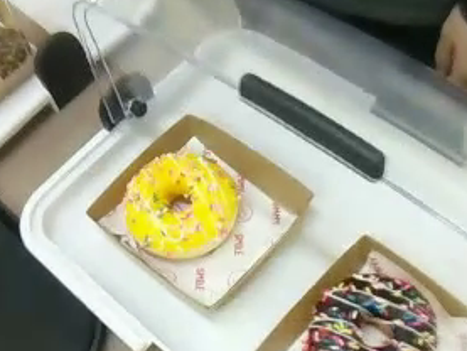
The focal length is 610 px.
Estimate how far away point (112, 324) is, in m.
0.46
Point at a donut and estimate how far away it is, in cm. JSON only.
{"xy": [181, 196], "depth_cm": 49.9}
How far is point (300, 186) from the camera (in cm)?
47.2
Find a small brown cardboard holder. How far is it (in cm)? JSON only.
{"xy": [252, 164], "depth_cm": 50.0}
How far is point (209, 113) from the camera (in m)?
0.56
